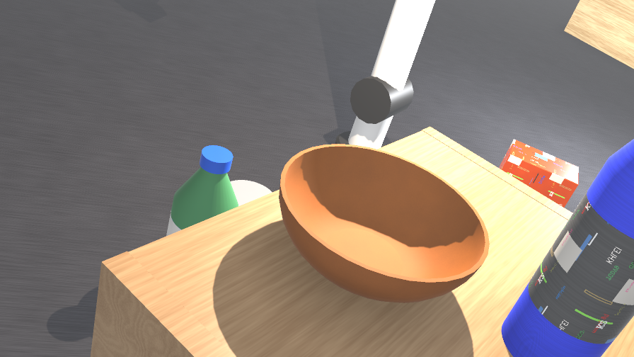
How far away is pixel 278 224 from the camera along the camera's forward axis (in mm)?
438

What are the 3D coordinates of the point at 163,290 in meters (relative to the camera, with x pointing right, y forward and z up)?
(-0.091, 0.355, -0.066)

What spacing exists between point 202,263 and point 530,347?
8.46 inches

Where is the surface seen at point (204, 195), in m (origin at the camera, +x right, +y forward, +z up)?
(-0.107, 0.574, -0.016)

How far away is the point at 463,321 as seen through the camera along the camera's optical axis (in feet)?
1.336

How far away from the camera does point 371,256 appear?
0.431 meters

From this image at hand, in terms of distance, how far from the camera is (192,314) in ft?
1.137

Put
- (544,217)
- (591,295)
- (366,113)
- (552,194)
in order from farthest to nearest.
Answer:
1. (366,113)
2. (552,194)
3. (544,217)
4. (591,295)

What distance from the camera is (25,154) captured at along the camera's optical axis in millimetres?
801

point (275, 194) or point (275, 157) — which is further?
point (275, 157)

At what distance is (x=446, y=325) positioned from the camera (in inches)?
15.71

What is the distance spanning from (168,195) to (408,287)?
0.529 metres

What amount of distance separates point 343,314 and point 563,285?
134 mm

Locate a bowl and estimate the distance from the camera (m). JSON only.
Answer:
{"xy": [380, 223], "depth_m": 0.464}

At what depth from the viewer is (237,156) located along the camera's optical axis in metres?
0.942

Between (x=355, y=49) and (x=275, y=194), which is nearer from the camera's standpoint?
(x=275, y=194)

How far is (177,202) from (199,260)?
21.3cm

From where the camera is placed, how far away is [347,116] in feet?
3.839
